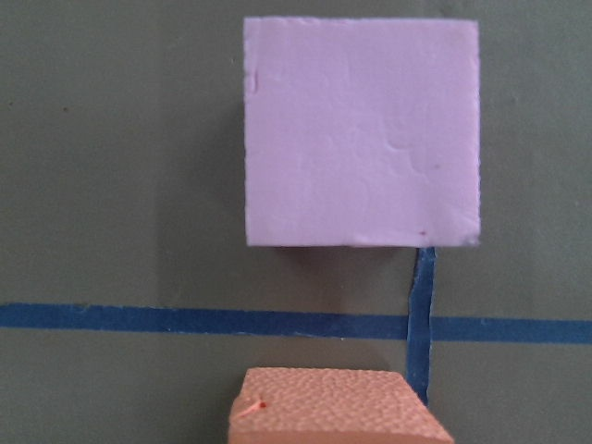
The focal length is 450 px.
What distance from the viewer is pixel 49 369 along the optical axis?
6.56 inches

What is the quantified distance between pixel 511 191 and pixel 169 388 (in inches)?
5.99

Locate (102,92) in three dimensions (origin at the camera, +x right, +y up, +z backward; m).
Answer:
(-0.087, 0.049, -0.169)

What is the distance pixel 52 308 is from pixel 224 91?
103mm

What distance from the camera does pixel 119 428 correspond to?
6.64 inches

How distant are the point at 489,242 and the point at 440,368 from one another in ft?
0.174

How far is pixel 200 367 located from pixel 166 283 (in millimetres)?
34

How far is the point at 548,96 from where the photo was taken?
0.181 m

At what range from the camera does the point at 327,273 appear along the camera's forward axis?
0.569ft

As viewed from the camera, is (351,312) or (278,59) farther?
(351,312)

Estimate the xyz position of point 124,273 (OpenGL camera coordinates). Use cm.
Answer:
(-7.9, -1.9, -16.8)

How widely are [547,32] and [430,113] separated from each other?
0.341ft

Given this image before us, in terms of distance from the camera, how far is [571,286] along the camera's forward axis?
180 mm

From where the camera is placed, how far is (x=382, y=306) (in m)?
0.175

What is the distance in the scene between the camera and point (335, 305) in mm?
174

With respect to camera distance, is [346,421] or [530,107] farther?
[530,107]

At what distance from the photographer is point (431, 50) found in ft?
0.369

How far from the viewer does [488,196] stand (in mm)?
178

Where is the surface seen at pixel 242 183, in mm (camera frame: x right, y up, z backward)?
(-35, 15, -172)

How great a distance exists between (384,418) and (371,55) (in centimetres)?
9.6

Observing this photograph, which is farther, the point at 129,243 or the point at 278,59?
the point at 129,243
